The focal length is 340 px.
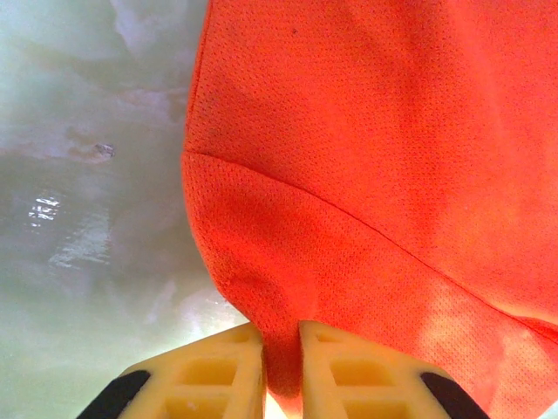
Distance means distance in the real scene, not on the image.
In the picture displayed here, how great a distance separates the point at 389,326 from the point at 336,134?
0.071 metres

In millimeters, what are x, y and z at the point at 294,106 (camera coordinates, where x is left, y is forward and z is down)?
(-5, 102, -31)

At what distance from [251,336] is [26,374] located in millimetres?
80

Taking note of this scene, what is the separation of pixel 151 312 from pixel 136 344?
0.041 ft

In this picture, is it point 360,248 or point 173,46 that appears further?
point 360,248

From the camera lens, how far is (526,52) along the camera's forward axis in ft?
0.386

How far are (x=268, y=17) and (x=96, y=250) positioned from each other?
8.4 centimetres

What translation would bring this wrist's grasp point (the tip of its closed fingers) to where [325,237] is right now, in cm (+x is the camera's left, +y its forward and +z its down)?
(-1.4, 1.5, -2.1)

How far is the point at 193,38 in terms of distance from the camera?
0.304 ft

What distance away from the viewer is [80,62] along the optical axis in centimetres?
8.8

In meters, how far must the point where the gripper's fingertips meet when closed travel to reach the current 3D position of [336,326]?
0.031

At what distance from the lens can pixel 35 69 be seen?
8.6cm

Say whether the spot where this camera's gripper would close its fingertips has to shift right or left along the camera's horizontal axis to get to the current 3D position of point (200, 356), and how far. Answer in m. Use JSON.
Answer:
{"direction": "left", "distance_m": 0.017}

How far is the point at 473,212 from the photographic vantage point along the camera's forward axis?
12.3 cm

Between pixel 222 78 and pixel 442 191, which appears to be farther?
pixel 442 191

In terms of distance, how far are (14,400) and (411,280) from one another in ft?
0.446

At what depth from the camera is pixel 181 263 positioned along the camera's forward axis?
0.108m

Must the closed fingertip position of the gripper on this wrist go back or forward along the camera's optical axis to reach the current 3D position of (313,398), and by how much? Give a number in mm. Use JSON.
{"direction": "back", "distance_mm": 37}

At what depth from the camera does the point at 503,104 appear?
0.120m

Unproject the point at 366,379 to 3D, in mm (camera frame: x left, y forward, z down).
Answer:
(-18, 72, 36)

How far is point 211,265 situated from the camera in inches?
3.57

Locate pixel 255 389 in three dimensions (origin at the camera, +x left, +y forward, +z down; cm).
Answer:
(0.4, 6.1, 3.2)

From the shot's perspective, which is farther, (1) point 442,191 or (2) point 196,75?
(1) point 442,191

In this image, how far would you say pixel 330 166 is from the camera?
0.355ft
